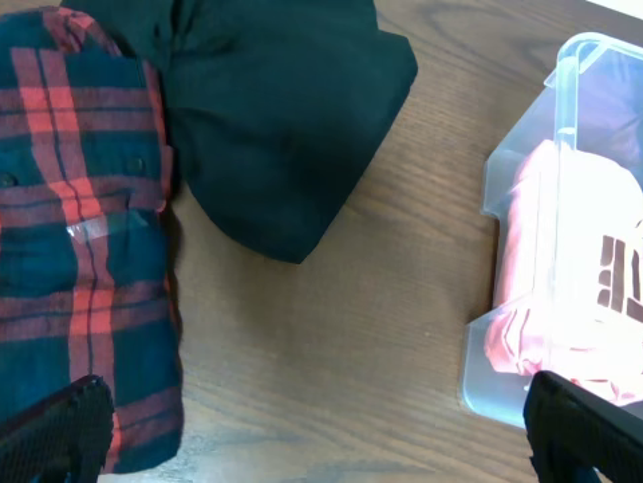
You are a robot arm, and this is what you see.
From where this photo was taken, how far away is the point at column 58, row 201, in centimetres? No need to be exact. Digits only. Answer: 28
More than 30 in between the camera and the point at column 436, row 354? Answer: no
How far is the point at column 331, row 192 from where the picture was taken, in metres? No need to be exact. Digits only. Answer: 0.35
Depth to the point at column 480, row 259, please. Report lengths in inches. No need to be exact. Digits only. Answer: 15
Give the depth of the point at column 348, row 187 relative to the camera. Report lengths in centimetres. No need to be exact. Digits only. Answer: 36
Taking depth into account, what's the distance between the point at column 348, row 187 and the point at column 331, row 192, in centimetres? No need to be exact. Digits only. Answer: 2
